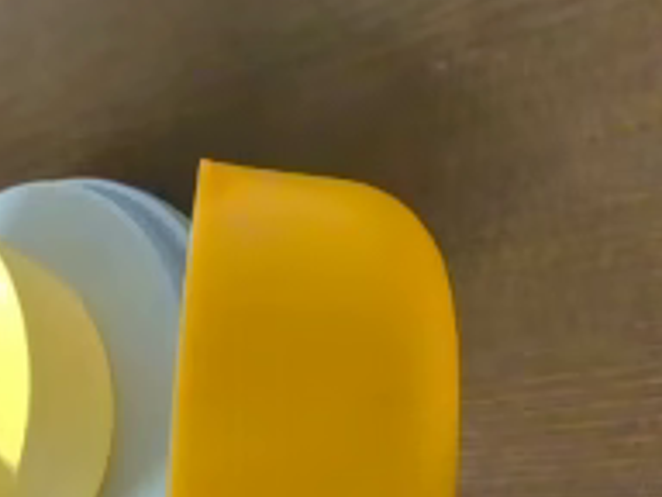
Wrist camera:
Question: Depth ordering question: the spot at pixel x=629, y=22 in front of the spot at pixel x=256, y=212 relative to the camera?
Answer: no

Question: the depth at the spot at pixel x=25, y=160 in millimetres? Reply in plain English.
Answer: Looks like 418 mm.

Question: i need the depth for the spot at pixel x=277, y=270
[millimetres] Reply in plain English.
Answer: Maybe 114 mm.

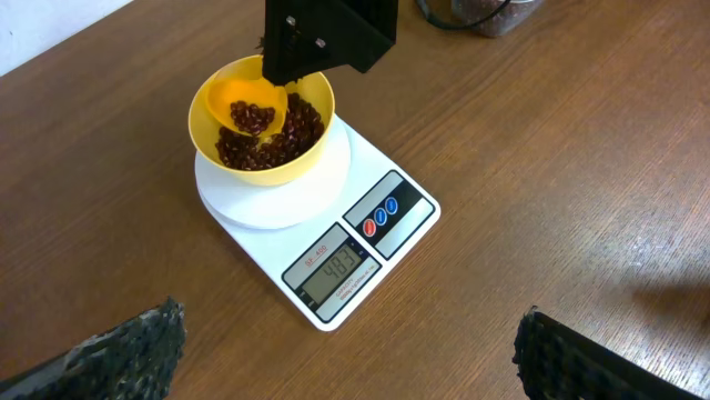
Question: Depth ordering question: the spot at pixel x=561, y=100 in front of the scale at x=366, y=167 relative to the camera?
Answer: no

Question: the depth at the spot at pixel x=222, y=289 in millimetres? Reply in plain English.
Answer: Looks like 320 mm.

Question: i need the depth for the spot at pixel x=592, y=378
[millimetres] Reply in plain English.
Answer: Maybe 70 mm.

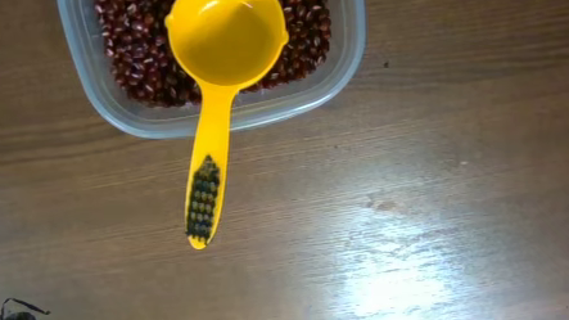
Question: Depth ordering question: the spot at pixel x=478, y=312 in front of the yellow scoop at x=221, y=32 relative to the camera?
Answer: no

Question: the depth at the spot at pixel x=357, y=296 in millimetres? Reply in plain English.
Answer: Looks like 374 mm.

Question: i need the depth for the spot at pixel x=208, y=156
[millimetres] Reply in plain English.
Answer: Maybe 236 mm.

